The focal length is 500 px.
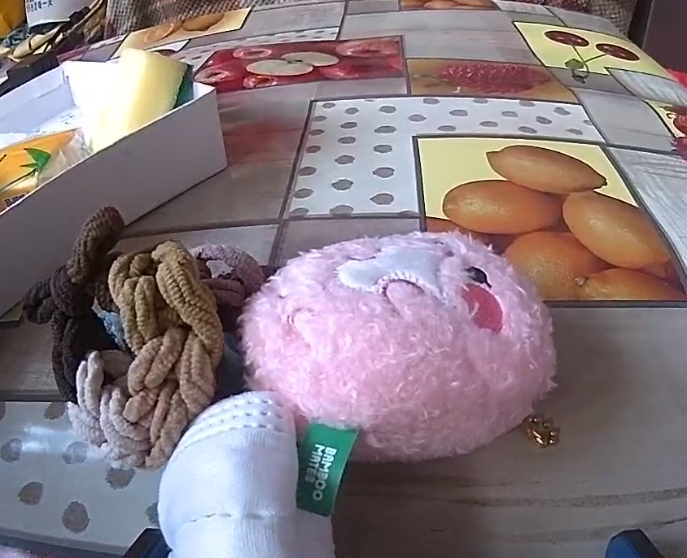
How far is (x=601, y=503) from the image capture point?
0.101m

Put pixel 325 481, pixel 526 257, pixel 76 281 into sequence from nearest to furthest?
pixel 325 481 → pixel 76 281 → pixel 526 257

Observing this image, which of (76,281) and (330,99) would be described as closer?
(76,281)

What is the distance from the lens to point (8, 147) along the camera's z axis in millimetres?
239

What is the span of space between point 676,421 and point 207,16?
588 millimetres

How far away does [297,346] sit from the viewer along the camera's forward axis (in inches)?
3.87

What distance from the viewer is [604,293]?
15.5 centimetres

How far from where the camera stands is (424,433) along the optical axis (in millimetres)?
95

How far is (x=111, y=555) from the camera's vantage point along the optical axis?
0.103m

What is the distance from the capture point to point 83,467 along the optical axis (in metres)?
0.123

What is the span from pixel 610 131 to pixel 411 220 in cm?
14.7

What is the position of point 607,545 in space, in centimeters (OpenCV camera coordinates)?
(6.2, 6.0, 9.3)

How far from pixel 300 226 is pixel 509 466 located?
122mm

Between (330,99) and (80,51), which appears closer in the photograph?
(330,99)

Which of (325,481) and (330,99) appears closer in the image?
(325,481)

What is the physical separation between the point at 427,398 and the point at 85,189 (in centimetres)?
16.3

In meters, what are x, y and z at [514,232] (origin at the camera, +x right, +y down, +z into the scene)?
(0.064, -0.019, 0.183)

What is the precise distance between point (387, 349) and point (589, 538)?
0.067 meters

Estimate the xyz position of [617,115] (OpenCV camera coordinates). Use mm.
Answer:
(160, -109, 263)

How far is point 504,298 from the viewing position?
0.342 ft

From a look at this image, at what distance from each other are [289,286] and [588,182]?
16.3 centimetres

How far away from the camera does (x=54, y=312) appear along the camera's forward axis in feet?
0.368

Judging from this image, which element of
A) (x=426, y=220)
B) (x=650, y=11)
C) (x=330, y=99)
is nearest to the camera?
(x=426, y=220)
